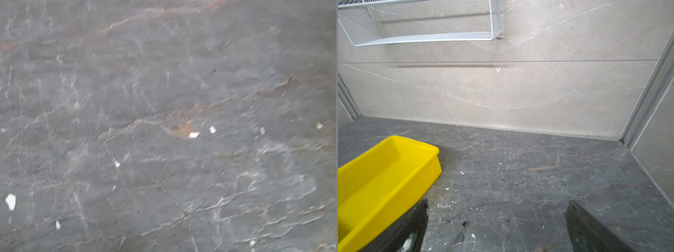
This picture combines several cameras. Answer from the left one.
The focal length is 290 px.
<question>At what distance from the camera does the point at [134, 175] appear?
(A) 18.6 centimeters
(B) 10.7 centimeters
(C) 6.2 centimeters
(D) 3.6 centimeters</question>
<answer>(A)</answer>
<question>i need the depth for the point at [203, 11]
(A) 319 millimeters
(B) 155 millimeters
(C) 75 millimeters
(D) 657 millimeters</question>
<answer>(A)</answer>
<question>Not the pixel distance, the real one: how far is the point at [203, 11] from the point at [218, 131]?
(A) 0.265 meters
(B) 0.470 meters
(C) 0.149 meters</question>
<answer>(C)</answer>
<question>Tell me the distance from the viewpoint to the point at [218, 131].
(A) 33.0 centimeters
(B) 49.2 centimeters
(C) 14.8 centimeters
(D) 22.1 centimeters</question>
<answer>(D)</answer>
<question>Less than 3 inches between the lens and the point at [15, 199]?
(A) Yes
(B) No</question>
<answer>(B)</answer>
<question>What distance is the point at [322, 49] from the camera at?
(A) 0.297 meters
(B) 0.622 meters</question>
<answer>(A)</answer>
